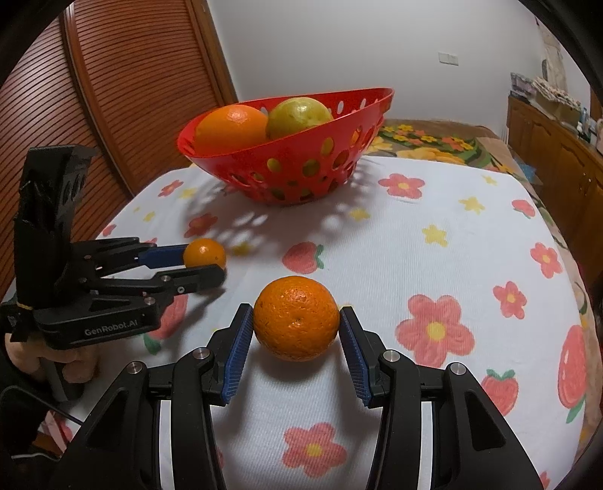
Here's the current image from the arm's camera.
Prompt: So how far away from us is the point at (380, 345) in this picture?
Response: around 8.8 centimetres

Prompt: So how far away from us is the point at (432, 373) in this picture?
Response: around 6.9 centimetres

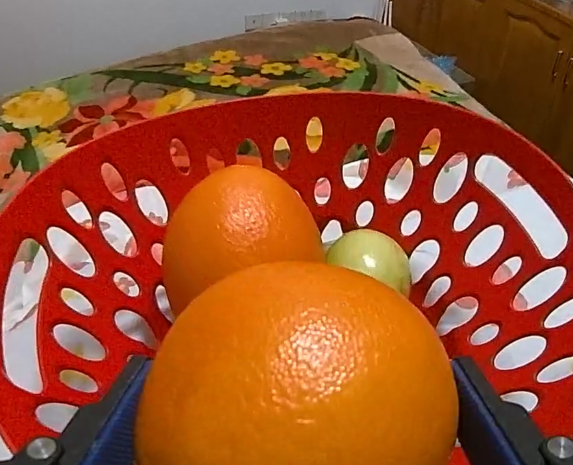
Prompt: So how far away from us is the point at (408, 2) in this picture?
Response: around 181.6 centimetres

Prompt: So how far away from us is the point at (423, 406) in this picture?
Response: around 8.1 centimetres

